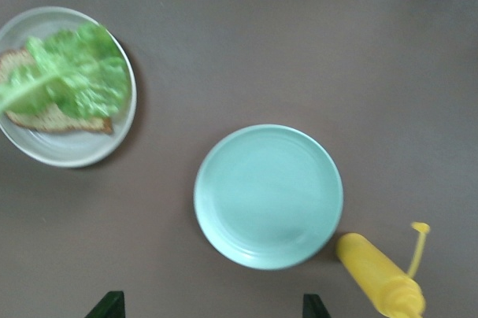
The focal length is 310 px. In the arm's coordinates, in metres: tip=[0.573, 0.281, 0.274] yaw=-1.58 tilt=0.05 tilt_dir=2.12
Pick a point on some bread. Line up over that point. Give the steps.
Bread: at (53, 121)
Going straight down, the gripper lands at: (235, 204)
Offset right in the picture ≈ -0.242 m
Offset up in the picture ≈ 0.118 m
Picture right, in the arm's axes = (cos(yaw), sin(yaw)) = (cos(-1.58), sin(-1.58)) = (-0.009, -1.000)
Picture up, in the arm's axes = (-sin(yaw), cos(yaw)) = (1.000, -0.009)
Move = offset right * picture right + offset up * picture up = -0.242 * (-0.009, -1.000) + 0.118 * (1.000, -0.009) = (0.120, 0.241) m
New position = tip + move = (0.573, 0.281) + (0.120, 0.241) = (0.693, 0.522) m
Distance to move = sqrt(0.120^2 + 0.241^2) = 0.269 m
Already lined up (within 0.02 m)? 0.269 >= 0.02, so no
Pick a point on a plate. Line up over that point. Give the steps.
Plate: at (268, 190)
Going straight down, the gripper lands at: (235, 204)
Offset right in the picture ≈ 0.048 m
Offset up in the picture ≈ 0.020 m
Picture right, in the arm's axes = (cos(yaw), sin(yaw)) = (cos(-1.58), sin(-1.58)) = (-0.009, -1.000)
Picture up, in the arm's axes = (-sin(yaw), cos(yaw)) = (1.000, -0.009)
Move = offset right * picture right + offset up * picture up = 0.048 * (-0.009, -1.000) + 0.020 * (1.000, -0.009) = (0.020, -0.048) m
New position = tip + move = (0.573, 0.281) + (0.020, -0.048) = (0.593, 0.233) m
Distance to move = sqrt(0.020^2 + (-0.048)^2) = 0.052 m
Already lined up (within 0.02 m)? 0.052 >= 0.02, so no
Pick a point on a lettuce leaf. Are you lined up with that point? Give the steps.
Lettuce leaf: at (78, 73)
Going straight down, the gripper lands at: (235, 204)
Offset right in the picture ≈ -0.193 m
Offset up in the picture ≈ 0.174 m
Picture right, in the arm's axes = (cos(yaw), sin(yaw)) = (cos(-1.58), sin(-1.58)) = (-0.009, -1.000)
Picture up, in the arm's axes = (-sin(yaw), cos(yaw)) = (1.000, -0.009)
Move = offset right * picture right + offset up * picture up = -0.193 * (-0.009, -1.000) + 0.174 * (1.000, -0.009) = (0.176, 0.191) m
New position = tip + move = (0.573, 0.281) + (0.176, 0.191) = (0.749, 0.472) m
Distance to move = sqrt(0.176^2 + 0.191^2) = 0.260 m
Lined up (within 0.02 m)? 0.260 >= 0.02, so no
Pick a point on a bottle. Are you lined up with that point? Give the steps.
Bottle: at (393, 290)
Going straight down, the gripper lands at: (235, 204)
Offset right in the picture ≈ 0.163 m
Offset up in the picture ≈ -0.063 m
Picture right, in the arm's axes = (cos(yaw), sin(yaw)) = (cos(-1.58), sin(-1.58)) = (-0.009, -1.000)
Picture up, in the arm's axes = (-sin(yaw), cos(yaw)) = (1.000, -0.009)
Move = offset right * picture right + offset up * picture up = 0.163 * (-0.009, -1.000) + (-0.063) * (1.000, -0.009) = (-0.064, -0.162) m
New position = tip + move = (0.573, 0.281) + (-0.064, -0.162) = (0.509, 0.119) m
Distance to move = sqrt((-0.064)^2 + (-0.162)^2) = 0.174 m
Lined up (within 0.02 m)? 0.174 >= 0.02, so no
